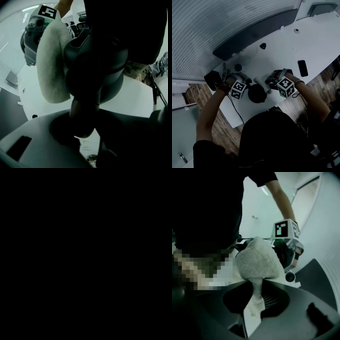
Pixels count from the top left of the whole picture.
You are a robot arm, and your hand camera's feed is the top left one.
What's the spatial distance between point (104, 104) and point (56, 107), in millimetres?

254 mm

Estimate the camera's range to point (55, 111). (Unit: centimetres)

22.9 cm

